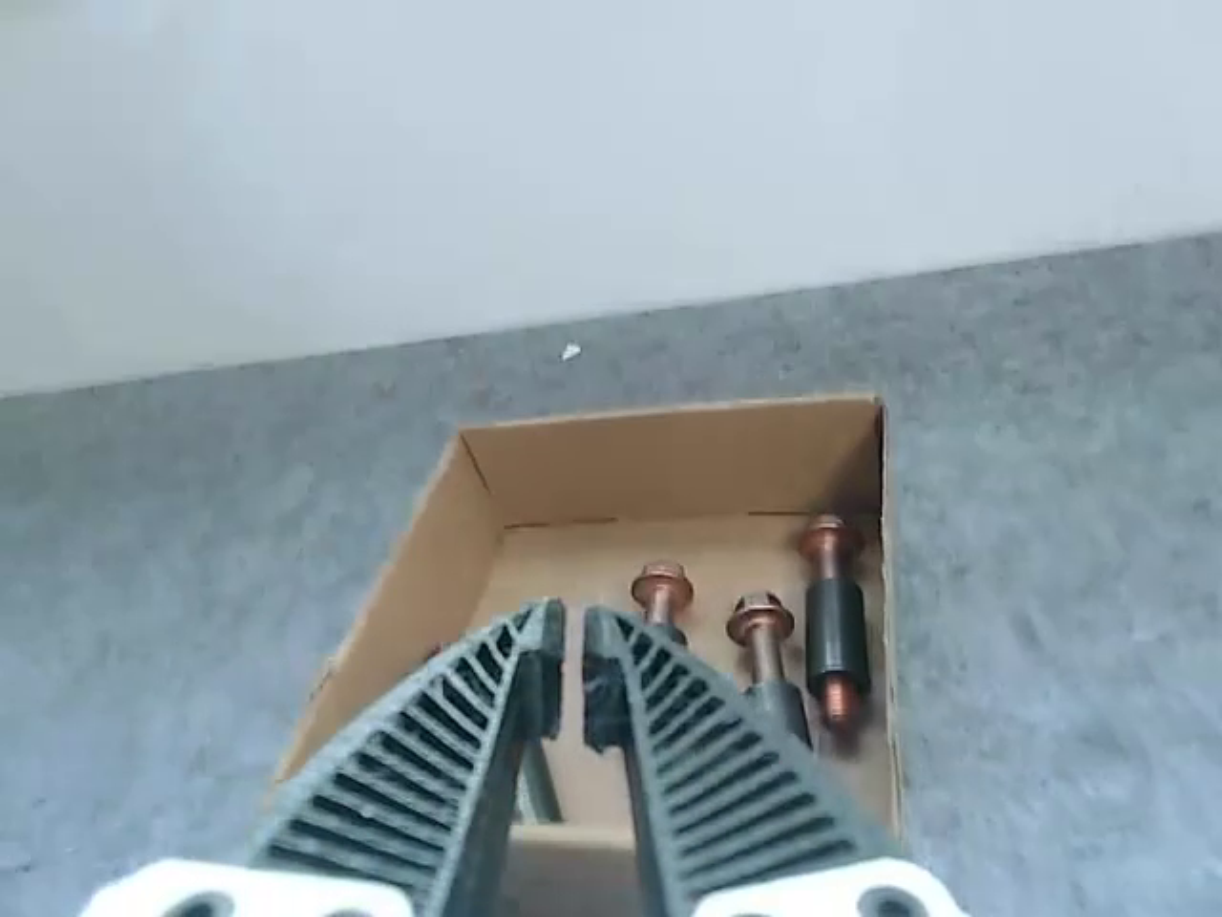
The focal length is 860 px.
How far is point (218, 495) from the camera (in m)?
0.43
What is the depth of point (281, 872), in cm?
7.4
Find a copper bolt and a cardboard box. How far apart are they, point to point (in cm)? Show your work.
Copper bolt: at (663, 591), depth ~ 28.9 cm
Cardboard box: at (537, 507), depth ~ 34.0 cm
Difference across the image ~ 5.4 cm
Depth difference = 34.0 - 28.9 = 5.1 cm
Straight-line distance = sqrt(difference across the image**2 + depth difference**2) = sqrt(5.4**2 + 5.1**2) = 7.4 cm
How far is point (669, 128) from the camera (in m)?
0.39
